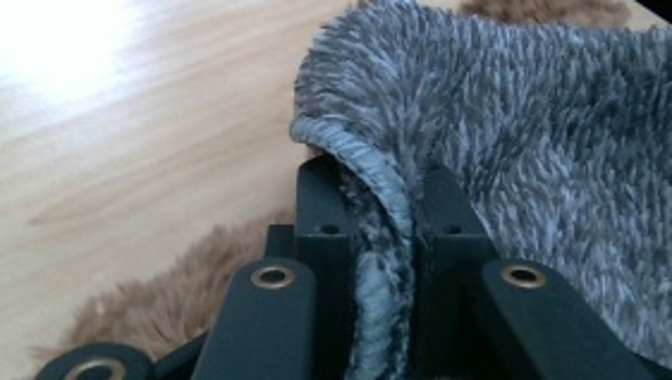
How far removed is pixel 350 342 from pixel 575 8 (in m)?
0.403

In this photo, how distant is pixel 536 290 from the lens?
0.239ft

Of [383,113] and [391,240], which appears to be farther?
[383,113]

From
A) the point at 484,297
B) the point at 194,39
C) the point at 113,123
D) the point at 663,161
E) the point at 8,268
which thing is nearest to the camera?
the point at 484,297

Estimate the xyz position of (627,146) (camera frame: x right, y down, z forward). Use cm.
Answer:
(9.6, -1.4, 17.0)

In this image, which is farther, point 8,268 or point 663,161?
point 8,268

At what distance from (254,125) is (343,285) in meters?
0.195

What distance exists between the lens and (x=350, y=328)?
0.290 ft

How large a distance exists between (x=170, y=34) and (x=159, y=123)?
0.070 metres

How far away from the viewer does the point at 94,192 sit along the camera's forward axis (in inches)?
8.89

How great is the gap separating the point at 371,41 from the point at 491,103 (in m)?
0.051

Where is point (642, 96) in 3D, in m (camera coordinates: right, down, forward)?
(0.099, -0.030, 0.168)

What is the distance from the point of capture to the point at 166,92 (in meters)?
0.272

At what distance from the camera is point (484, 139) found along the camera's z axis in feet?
0.525

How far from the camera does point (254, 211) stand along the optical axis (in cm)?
23.7

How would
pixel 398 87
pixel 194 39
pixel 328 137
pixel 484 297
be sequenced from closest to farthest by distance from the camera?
pixel 484 297 < pixel 328 137 < pixel 398 87 < pixel 194 39

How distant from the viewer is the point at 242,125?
26.8 cm

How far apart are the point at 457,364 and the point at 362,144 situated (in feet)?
0.139

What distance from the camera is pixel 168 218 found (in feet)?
0.740

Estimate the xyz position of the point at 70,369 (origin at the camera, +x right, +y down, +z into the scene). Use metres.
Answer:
(-0.032, 0.021, 0.061)

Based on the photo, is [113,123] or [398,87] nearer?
[398,87]

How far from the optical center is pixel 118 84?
10.55 inches
